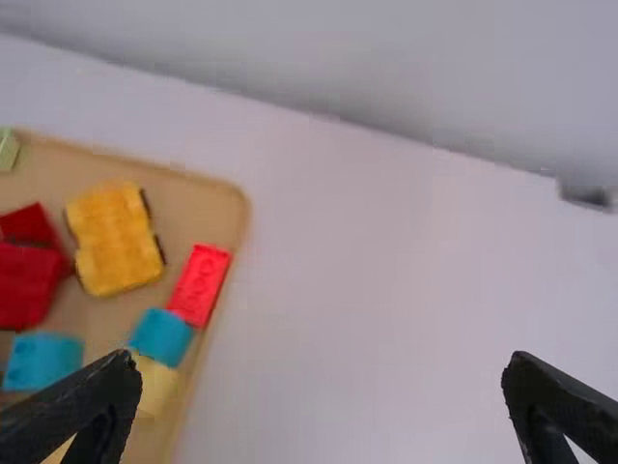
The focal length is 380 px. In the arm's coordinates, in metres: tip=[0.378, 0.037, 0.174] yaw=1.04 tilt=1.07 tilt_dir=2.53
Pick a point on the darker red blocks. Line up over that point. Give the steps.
Darker red blocks: at (24, 284)
Spot straight below the gripper: (279, 450)
Error right in the picture ≈ -0.191 m
Error up in the picture ≈ 0.100 m
Picture right, in the arm's axes = (cos(yaw), sin(yaw)) = (cos(1.04), sin(1.04)) = (0.506, 0.862)
Picture up, in the arm's axes = (-sin(yaw), cos(yaw)) = (-0.862, 0.506)
Move = error right · picture right + error up · picture up = -0.191 · (0.506, 0.862) + 0.100 · (-0.862, 0.506) = (-0.183, -0.114) m
Target = tip + move = (0.378, 0.037) + (-0.183, -0.114) = (0.195, -0.077) m
Length of the move = √((-0.183)² + (-0.114)²) = 0.216 m
Lined up already (within 0.02 m)? 0.216 ≥ 0.02, so no
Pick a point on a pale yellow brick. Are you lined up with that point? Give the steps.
Pale yellow brick: at (156, 388)
Spot straight below the gripper: (279, 450)
Error right in the picture ≈ -0.090 m
Error up in the picture ≈ 0.038 m
Picture right, in the arm's axes = (cos(yaw), sin(yaw)) = (cos(1.04), sin(1.04)) = (0.506, 0.862)
Picture up, in the arm's axes = (-sin(yaw), cos(yaw)) = (-0.862, 0.506)
Move = error right · picture right + error up · picture up = -0.090 · (0.506, 0.862) + 0.038 · (-0.862, 0.506) = (-0.078, -0.058) m
Target = tip + move = (0.378, 0.037) + (-0.078, -0.058) = (0.300, -0.021) m
Length of the move = √((-0.078)² + (-0.058)²) = 0.097 m
Lined up (within 0.02 m)? 0.097 ≥ 0.02, so no
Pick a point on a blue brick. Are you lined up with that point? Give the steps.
Blue brick: at (162, 334)
Spot straight below the gripper: (279, 450)
Error right in the picture ≈ -0.089 m
Error up in the picture ≈ 0.070 m
Picture right, in the arm's axes = (cos(yaw), sin(yaw)) = (cos(1.04), sin(1.04)) = (0.506, 0.862)
Picture up, in the arm's axes = (-sin(yaw), cos(yaw)) = (-0.862, 0.506)
Move = error right · picture right + error up · picture up = -0.089 · (0.506, 0.862) + 0.070 · (-0.862, 0.506) = (-0.105, -0.041) m
Target = tip + move = (0.378, 0.037) + (-0.105, -0.041) = (0.273, -0.004) m
Length of the move = √((-0.105)² + (-0.041)²) = 0.113 m
Lined up (within 0.02 m)? 0.113 ≥ 0.02, so no
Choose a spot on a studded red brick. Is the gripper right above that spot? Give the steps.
Studded red brick: at (201, 282)
Spot straight below the gripper: (279, 450)
Error right in the picture ≈ -0.071 m
Error up in the picture ≈ 0.119 m
Picture right, in the arm's axes = (cos(yaw), sin(yaw)) = (cos(1.04), sin(1.04)) = (0.506, 0.862)
Picture up, in the arm's axes = (-sin(yaw), cos(yaw)) = (-0.862, 0.506)
Move = error right · picture right + error up · picture up = -0.071 · (0.506, 0.862) + 0.119 · (-0.862, 0.506) = (-0.139, -0.001) m
Target = tip + move = (0.378, 0.037) + (-0.139, -0.001) = (0.239, 0.036) m
Length of the move = √((-0.139)² + (-0.001)²) = 0.139 m
Lined up (within 0.02 m)? 0.139 ≥ 0.02, so no
